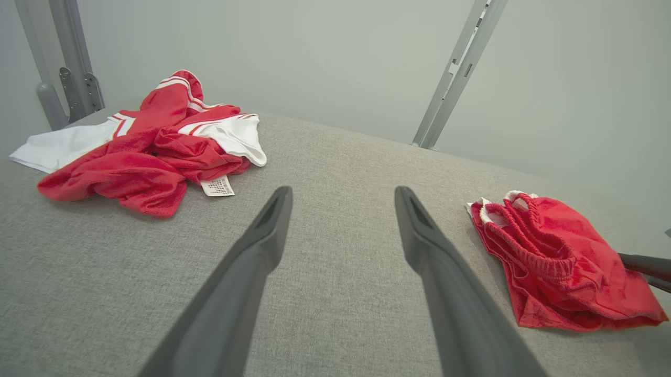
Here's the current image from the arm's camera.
From the lens, the spot at [617, 207] is about nineteen inches away.
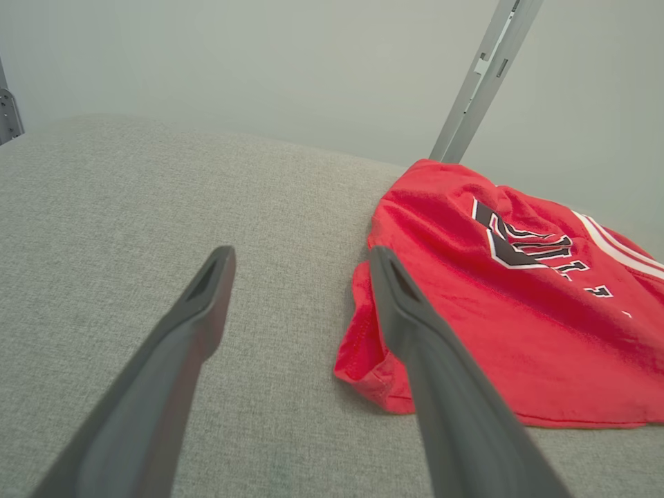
From the lens, the spot at [137, 160] is about thirteen inches away.
